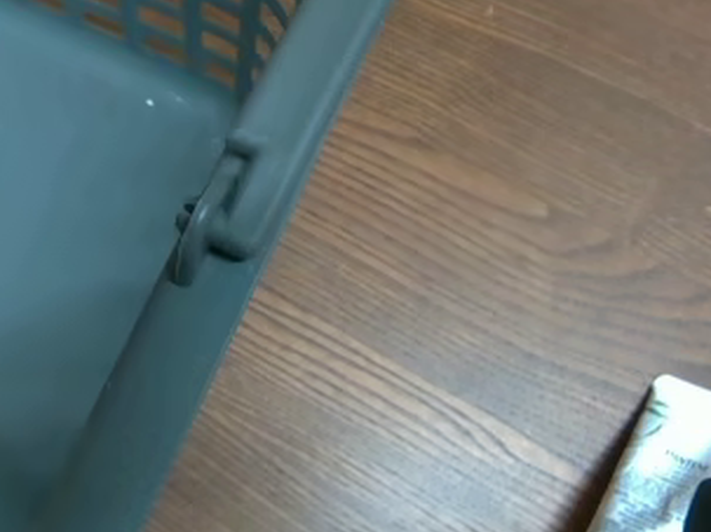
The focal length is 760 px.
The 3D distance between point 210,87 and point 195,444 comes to 0.189 m.
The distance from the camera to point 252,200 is 0.137 m.
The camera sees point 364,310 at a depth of 0.421 m.
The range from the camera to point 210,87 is 0.404 m.
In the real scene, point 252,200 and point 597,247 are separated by 0.345 m, point to point.
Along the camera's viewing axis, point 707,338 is 0.439 m out.
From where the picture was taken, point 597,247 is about 0.446 m away.
